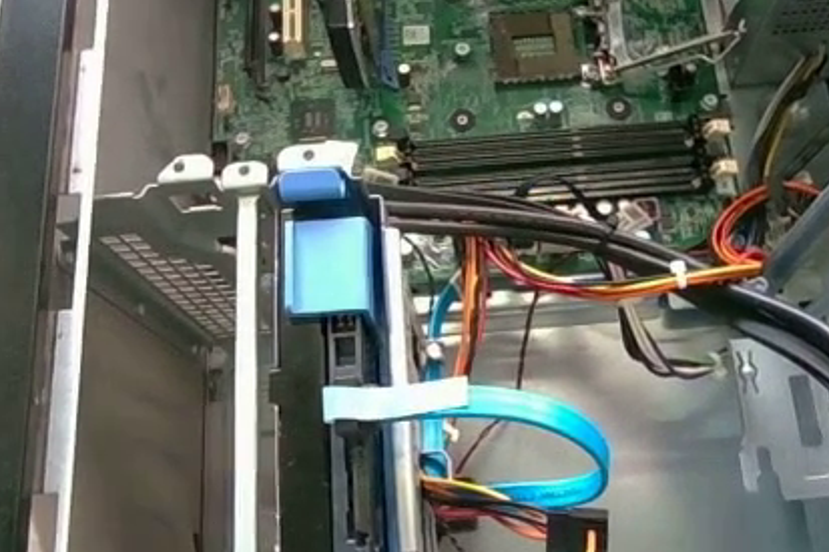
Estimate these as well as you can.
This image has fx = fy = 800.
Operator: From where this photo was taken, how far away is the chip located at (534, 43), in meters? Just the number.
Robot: 0.391
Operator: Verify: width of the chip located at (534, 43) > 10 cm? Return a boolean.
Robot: False
